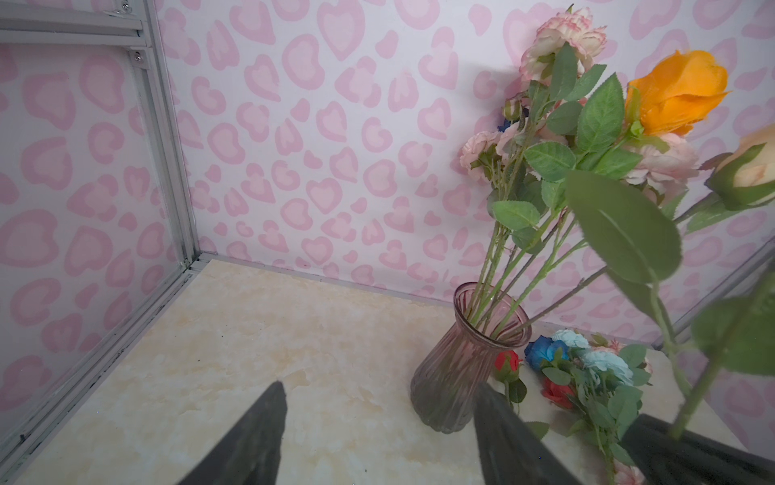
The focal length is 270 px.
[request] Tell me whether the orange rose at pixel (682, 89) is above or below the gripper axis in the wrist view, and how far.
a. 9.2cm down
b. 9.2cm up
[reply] b. 9.2cm up
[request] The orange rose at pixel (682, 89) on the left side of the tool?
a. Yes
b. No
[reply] b. No
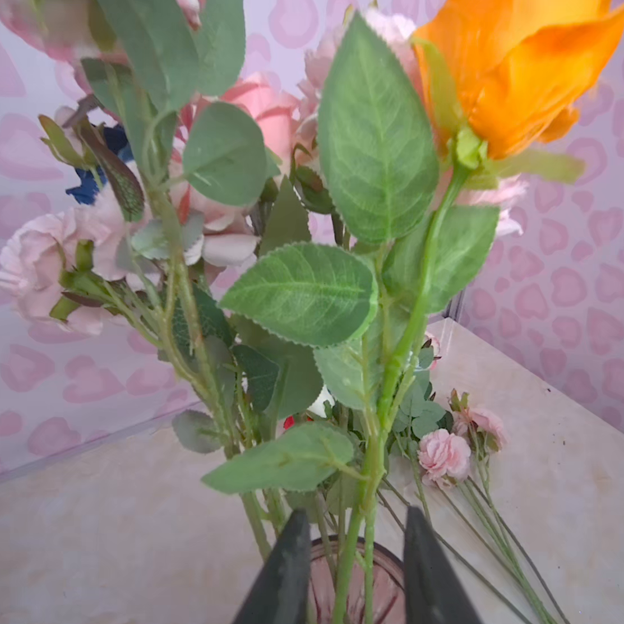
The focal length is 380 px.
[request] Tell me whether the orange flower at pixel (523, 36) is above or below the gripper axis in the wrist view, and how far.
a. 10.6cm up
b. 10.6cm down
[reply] a. 10.6cm up
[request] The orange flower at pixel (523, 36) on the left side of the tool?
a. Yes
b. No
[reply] b. No
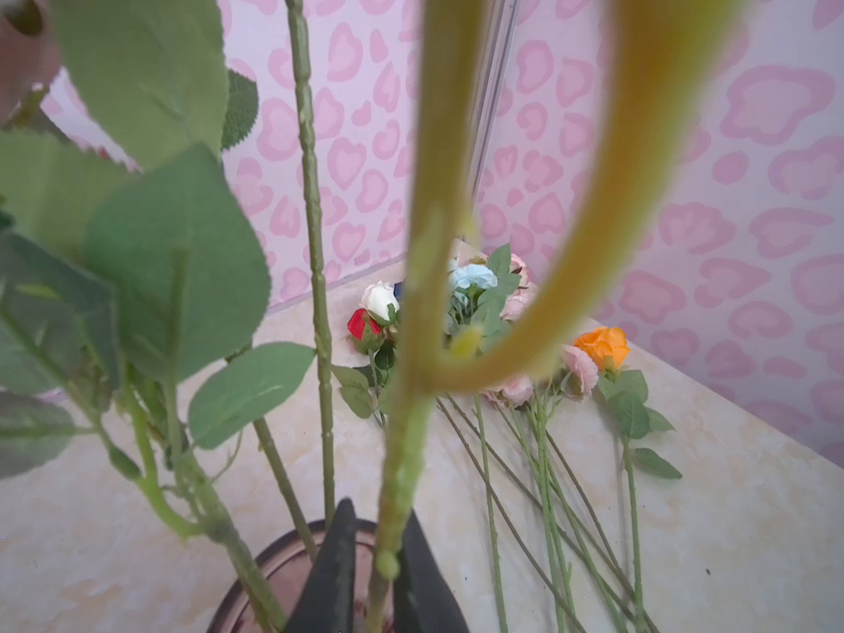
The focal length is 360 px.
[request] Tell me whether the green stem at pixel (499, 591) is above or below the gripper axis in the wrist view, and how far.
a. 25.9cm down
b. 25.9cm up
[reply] a. 25.9cm down
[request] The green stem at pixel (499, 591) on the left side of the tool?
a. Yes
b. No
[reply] b. No
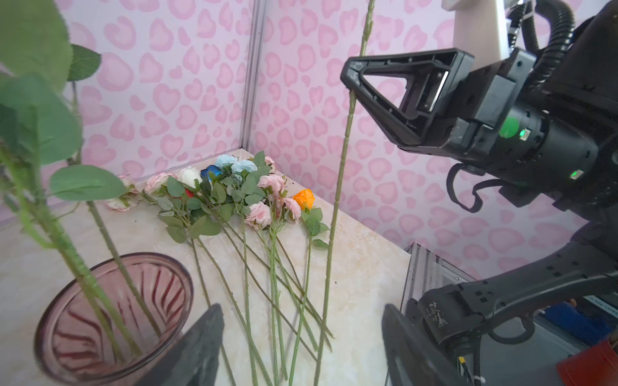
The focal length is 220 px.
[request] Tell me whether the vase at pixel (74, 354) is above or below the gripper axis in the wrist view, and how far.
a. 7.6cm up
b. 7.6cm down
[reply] b. 7.6cm down
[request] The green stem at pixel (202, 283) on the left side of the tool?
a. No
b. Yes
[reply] b. Yes
